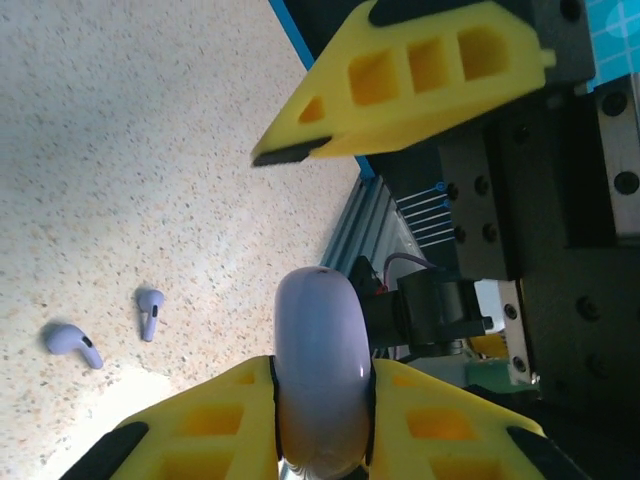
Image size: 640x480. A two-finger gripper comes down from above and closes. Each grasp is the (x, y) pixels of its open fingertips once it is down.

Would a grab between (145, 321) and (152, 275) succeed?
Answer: No

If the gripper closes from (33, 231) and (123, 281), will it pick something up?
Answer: No

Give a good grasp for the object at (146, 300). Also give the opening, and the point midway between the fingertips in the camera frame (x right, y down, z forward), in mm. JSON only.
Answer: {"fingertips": [[120, 308], [168, 321]], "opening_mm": 35, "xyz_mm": [-114, 49, 253]}

